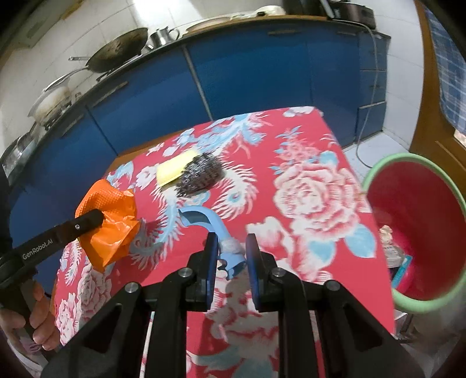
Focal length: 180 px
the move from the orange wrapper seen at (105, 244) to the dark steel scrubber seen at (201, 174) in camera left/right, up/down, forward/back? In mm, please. Right by 89 millimetres / up by 77 millimetres / forward by 86 millimetres.
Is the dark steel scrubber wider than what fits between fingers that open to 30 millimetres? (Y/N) Y.
